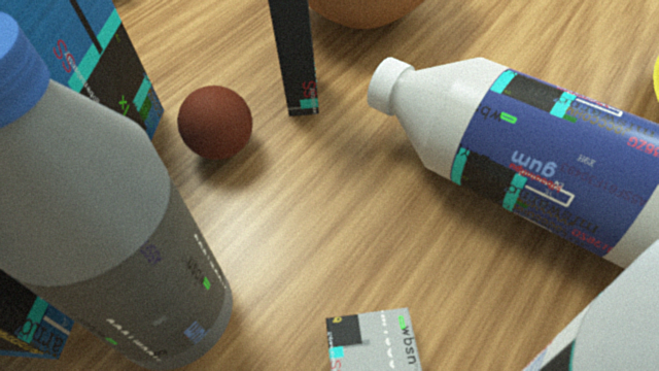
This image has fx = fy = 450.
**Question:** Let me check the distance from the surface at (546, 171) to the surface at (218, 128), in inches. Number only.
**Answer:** 6

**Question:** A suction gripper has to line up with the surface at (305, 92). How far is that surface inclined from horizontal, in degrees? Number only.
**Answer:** 90

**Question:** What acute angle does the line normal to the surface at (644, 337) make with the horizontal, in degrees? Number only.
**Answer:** 25

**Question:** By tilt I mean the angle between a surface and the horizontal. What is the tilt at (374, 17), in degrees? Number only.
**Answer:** 54

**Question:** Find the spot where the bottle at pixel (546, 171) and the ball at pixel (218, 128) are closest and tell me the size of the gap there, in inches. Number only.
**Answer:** 3

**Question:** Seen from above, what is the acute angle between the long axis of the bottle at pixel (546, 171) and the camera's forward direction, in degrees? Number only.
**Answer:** 48

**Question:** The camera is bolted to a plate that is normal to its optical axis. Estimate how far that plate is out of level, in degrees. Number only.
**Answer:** 37

